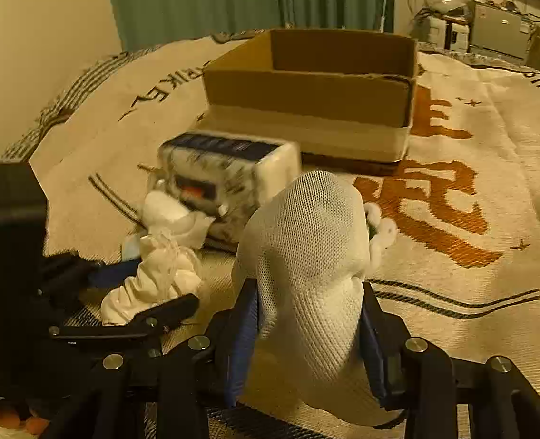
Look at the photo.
1. Locate a brown cardboard box with one point.
(313,102)
2. Point to a woven bedspread, then give the depth in m.
(522,273), 0.165m
3. i need the depth for pixel (539,334)
Answer in m.
0.114m
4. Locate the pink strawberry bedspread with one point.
Not in this picture
